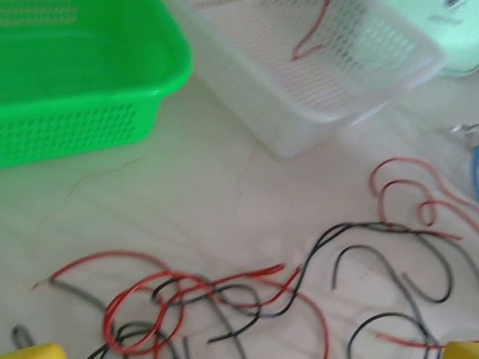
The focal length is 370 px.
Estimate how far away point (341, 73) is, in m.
0.529
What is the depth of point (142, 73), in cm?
41.3
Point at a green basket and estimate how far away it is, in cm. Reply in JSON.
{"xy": [51, 79], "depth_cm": 41.0}
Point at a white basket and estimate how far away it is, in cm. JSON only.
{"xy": [373, 56], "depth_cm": 49.7}
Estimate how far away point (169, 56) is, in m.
0.351
